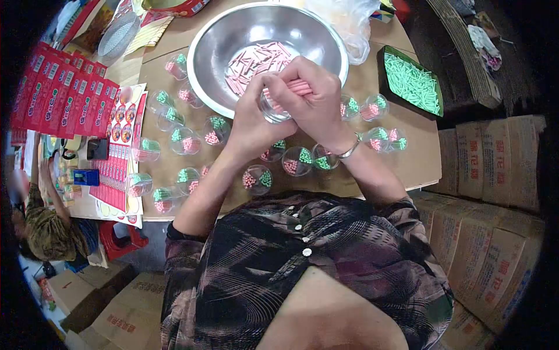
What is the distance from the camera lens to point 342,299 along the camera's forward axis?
0.138 meters

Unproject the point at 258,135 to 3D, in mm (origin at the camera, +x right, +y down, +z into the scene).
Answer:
(-25, -48, 218)

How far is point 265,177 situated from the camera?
1.230ft

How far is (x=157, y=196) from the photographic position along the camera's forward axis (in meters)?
0.361

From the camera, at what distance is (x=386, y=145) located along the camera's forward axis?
0.391 metres

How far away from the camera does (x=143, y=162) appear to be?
16.15 inches

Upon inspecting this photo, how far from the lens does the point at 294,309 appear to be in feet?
0.443

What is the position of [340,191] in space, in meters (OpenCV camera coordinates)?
(0.170, 0.049, 0.475)

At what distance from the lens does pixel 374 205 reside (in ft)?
0.926

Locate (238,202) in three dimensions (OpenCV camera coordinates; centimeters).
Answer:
(-9.8, 6.8, 42.3)

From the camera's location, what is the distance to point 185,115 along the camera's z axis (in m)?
0.418

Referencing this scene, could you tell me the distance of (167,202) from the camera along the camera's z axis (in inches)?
14.37

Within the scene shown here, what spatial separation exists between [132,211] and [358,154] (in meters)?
0.620

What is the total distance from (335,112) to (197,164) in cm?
36.1
